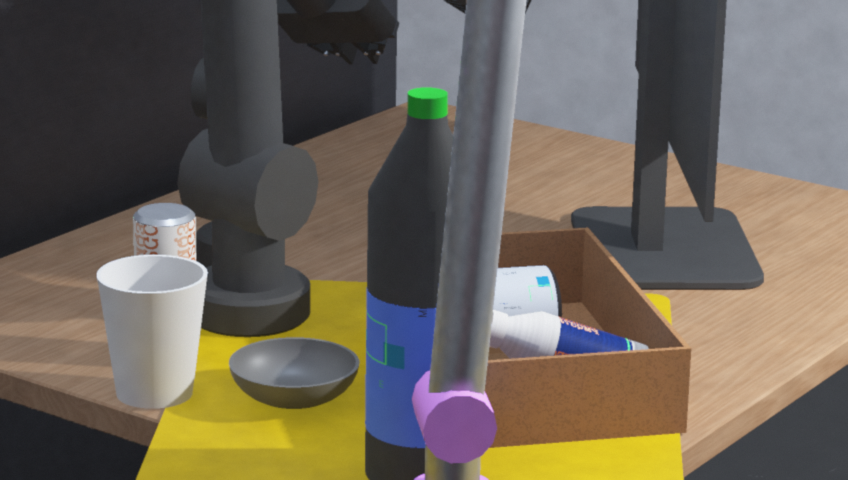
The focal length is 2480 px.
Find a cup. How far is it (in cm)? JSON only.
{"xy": [153, 326], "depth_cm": 203.3}
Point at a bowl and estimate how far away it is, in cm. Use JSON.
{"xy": [294, 371], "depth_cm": 212.8}
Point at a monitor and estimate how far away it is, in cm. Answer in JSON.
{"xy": [692, 135], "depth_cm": 225.5}
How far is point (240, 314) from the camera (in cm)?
221.0
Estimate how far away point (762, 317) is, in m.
2.297
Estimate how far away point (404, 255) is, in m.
1.858
